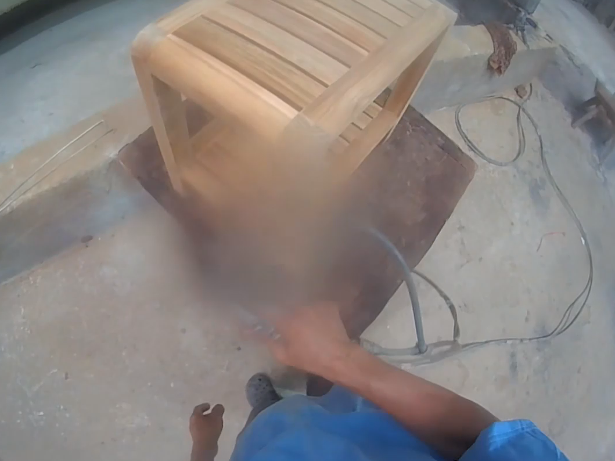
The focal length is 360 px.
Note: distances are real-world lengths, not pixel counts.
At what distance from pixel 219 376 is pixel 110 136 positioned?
0.95 meters

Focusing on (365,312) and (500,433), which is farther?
(365,312)

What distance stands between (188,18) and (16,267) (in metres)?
1.39

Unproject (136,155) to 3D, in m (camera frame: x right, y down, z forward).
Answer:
(-0.420, -0.193, 0.804)

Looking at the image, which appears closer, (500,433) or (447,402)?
(500,433)

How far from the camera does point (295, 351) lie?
389 millimetres

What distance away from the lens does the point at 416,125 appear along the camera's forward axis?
100.9 cm

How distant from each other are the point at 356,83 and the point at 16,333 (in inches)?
65.05

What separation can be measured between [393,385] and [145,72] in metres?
0.51

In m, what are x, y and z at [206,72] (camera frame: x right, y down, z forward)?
(-0.113, -0.187, 0.378)

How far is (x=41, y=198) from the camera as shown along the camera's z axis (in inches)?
36.46

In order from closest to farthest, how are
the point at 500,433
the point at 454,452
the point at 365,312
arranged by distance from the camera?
the point at 500,433 → the point at 454,452 → the point at 365,312

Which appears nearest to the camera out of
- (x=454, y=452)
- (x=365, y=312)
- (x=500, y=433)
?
(x=500, y=433)

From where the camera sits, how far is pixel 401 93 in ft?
2.50

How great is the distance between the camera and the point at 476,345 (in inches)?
58.68

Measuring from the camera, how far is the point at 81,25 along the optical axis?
65.94 inches

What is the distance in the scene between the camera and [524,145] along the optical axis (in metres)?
2.06

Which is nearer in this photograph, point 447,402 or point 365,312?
point 447,402

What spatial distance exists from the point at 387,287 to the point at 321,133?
0.50 m

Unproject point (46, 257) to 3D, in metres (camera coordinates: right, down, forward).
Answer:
(-1.116, 0.111, 1.238)

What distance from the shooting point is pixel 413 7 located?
51.9 centimetres

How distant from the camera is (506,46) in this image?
1710 mm

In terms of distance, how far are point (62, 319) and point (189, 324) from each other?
567 mm
